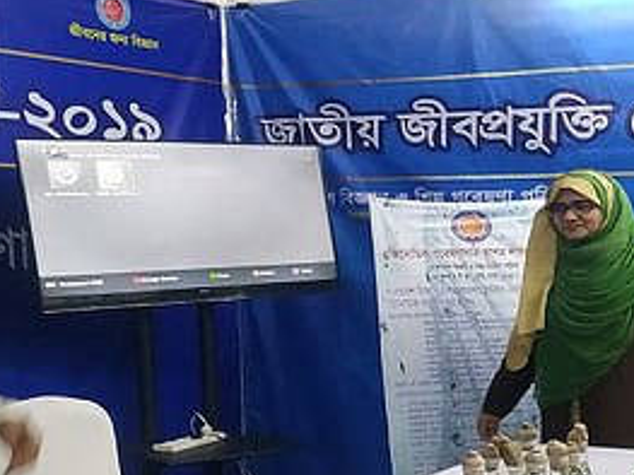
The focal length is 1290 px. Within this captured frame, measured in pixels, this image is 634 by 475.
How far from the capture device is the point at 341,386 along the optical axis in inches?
218

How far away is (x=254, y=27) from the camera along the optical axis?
573cm

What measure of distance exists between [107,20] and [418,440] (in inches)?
78.5

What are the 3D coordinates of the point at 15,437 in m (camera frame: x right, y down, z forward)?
(-0.58, 0.39, 2.63)

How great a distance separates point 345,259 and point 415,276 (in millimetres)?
449

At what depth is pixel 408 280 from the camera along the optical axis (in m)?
5.26

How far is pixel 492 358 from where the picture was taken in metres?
5.19

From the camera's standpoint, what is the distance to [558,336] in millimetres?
3649

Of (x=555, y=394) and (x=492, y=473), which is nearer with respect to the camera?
(x=492, y=473)

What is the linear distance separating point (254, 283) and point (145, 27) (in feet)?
3.54

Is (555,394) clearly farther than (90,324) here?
No

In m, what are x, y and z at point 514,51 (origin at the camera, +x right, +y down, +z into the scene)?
(0.79, -0.74, 5.19)

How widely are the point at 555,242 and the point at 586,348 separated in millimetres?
361

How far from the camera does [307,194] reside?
5323mm

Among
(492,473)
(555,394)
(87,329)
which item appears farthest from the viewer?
(87,329)

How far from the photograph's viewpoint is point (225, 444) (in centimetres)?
508

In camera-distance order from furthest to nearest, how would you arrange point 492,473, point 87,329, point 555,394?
point 87,329
point 555,394
point 492,473

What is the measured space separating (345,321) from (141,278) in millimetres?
1134

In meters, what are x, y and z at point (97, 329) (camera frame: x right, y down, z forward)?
(-0.80, 0.35, 5.00)

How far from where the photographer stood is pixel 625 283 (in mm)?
3522

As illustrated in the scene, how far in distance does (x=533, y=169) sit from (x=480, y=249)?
39 centimetres

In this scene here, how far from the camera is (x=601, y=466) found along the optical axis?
3083mm
